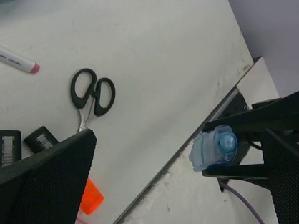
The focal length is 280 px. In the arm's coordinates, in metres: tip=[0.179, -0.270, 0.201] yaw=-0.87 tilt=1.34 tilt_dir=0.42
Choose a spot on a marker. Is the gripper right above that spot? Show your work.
Marker: pixel (0, 54)
Where the gripper would land: (25, 176)
Offset right in the picture ≈ -0.047 m
Offset up in the picture ≈ 0.110 m
Picture right, in the arm's axes = (cos(yaw), sin(yaw)) = (cos(-0.87), sin(-0.87)) = (0.645, -0.764)
Picture up, in the arm's axes = (-sin(yaw), cos(yaw)) = (0.764, 0.645)
Move = offset right * picture right + offset up * picture up = -0.047 * (0.645, -0.764) + 0.110 * (0.764, 0.645) = (0.054, 0.107) m
New position = tip + move = (0.179, -0.270) + (0.054, 0.107) = (0.233, -0.163) m
Distance to move = sqrt(0.054^2 + 0.107^2) = 0.120 m
Lined up (within 0.02 m)? 0.120 >= 0.02, so no
